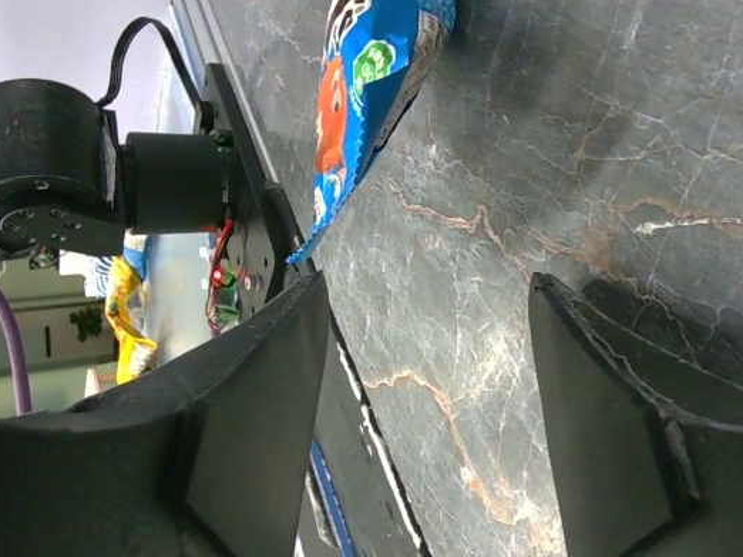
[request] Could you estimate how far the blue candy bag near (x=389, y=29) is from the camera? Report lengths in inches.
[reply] 6 inches
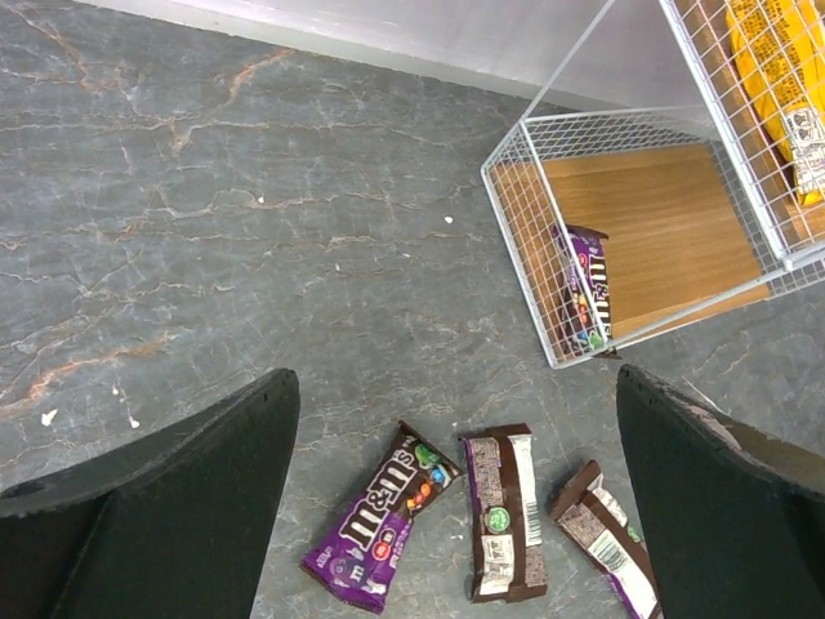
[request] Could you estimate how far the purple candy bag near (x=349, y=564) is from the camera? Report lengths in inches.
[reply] 14 inches
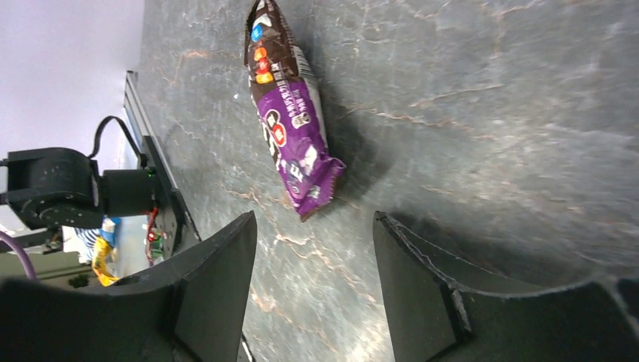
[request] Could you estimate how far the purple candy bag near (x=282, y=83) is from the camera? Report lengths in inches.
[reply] 7 inches
